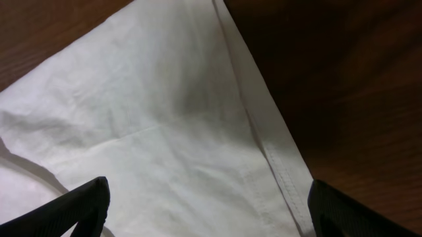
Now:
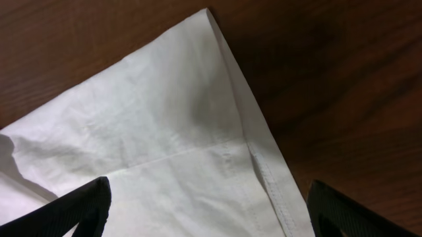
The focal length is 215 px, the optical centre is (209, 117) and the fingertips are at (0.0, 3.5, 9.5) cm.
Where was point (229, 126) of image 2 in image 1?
[225, 90]
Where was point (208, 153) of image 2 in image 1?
[203, 119]
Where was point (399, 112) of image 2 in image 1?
[413, 66]
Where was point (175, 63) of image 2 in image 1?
[164, 23]
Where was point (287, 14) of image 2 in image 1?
out of view
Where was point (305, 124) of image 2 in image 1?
[308, 83]
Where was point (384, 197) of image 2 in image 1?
[391, 158]
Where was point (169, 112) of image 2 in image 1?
[160, 77]
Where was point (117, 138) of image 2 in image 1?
[106, 108]
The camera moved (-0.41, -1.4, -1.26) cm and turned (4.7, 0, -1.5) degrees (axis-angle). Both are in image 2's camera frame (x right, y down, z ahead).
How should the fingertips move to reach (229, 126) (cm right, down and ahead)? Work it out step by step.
Match in image 1: (225, 90)
Lens distortion: small
Without the rotation = (225, 90) rotated by (-4.7, 0, 1.5) degrees = (225, 108)
Shift in y = 108 - 126 = -18 px
Pixels from centre = 108 - 117 = -9 px
Depth = (focal length * move down - pixels from centre * move ahead) / shift = (215 * (-1.4) - (-9) * (-1.26)) / (-18) = (-301 - 11.34) / (-18) = -312.34 / (-18) = 17.4 cm
Right of the camera = (x - centre x) * depth / focal length = (229 - 209) * 17.4 / 215 = 1.6 cm
Down from the camera = (y - centre y) * depth / focal length = (126 - 117) * 17.4 / 215 = 0.7 cm
From the fingertips = (right, down, depth) - fingertips = (1.6, 0.7, 17.4) - (0.0, 3.5, 9.5) = (1.6, -2.8, 7.9) cm
Between the fingers? no
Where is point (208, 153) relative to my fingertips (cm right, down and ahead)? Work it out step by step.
Match in image 1: (203, 119)
Lens distortion: small
Without the rotation = (203, 119) rotated by (-4.7, 0, 1.5) degrees = (203, 137)
Shift in y = 137 - 153 = -16 px
Pixels from centre = 137 - 117 = 20 px
Depth = (focal length * move down - pixels from centre * move ahead) / shift = (215 * (-1.4) - 20 * (-1.26)) / (-16) = (-301 - (-25.2)) / (-16) = -275.8 / (-16) = 17.2 cm
Right of the camera = (x - centre x) * depth / focal length = (208 - 209) * 17.2 / 215 = -0.1 cm
Down from the camera = (y - centre y) * depth / focal length = (153 - 117) * 17.2 / 215 = 2.9 cm
From the fingertips = (right, down, depth) - fingertips = (-0.1, 2.9, 17.2) - (0.0, 3.5, 9.5) = (-0.1, -0.6, 7.7) cm
Between the fingers? no
